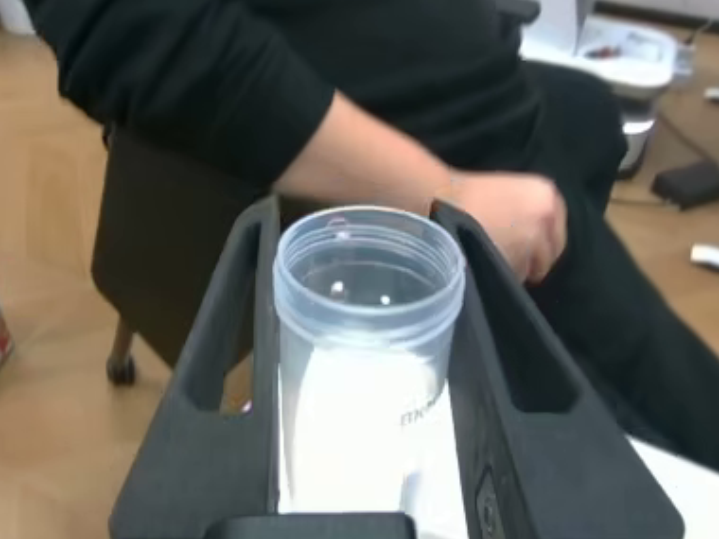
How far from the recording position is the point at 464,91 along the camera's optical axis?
552 millimetres

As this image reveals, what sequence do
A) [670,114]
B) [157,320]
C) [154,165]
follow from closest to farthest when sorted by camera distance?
[154,165] → [157,320] → [670,114]

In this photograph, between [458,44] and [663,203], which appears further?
[663,203]

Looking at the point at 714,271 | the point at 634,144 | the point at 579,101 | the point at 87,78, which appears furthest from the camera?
the point at 634,144

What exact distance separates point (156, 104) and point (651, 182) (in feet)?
5.437

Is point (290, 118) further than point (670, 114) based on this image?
No

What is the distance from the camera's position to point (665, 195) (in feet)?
5.530

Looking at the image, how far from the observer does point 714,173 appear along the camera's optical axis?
1.714m

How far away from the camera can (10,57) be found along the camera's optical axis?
2082mm

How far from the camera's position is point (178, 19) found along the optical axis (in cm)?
38.7

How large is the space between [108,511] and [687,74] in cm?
223.8

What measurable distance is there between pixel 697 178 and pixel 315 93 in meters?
1.572

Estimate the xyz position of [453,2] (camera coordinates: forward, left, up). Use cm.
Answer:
(54.6, -8.3, 23.9)

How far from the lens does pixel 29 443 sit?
1.004 meters

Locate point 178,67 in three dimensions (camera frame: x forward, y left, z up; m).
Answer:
(0.394, 0.121, 0.135)

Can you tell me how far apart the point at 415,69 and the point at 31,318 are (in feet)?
3.367

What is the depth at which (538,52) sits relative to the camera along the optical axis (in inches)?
65.08

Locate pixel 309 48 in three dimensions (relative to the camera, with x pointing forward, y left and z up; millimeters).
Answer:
(520, 44, 192)

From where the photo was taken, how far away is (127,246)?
0.612m

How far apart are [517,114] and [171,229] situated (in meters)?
0.337

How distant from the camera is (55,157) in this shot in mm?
1638

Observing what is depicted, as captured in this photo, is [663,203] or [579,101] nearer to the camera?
[579,101]

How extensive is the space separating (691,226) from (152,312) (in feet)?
4.746
